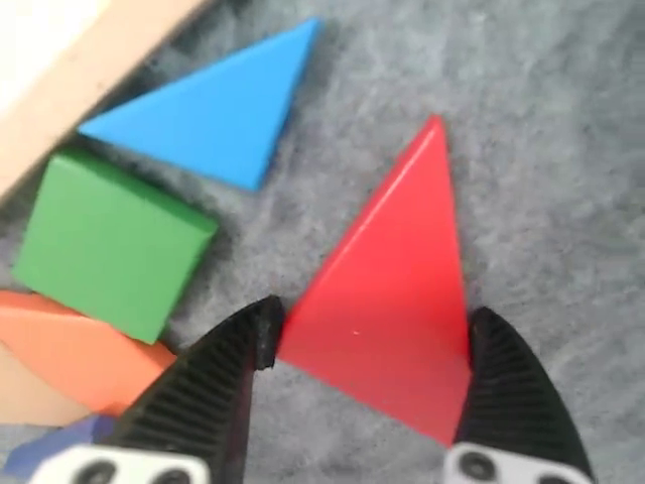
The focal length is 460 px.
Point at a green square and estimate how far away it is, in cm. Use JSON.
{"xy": [110, 243], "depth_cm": 10.1}
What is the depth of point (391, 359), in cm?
11.5
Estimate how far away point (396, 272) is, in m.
0.104
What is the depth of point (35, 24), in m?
0.087
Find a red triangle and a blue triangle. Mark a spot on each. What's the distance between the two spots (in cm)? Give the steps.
Red triangle: pixel (403, 291), depth: about 10.6 cm
Blue triangle: pixel (217, 112), depth: about 8.5 cm
Offset across the image: about 5.3 cm
Depth offset = 10.6 - 8.5 = 2.1 cm
Total distance = sqrt(offset across the image^2 + depth offset^2) = sqrt(5.3^2 + 2.1^2) = 5.7 cm
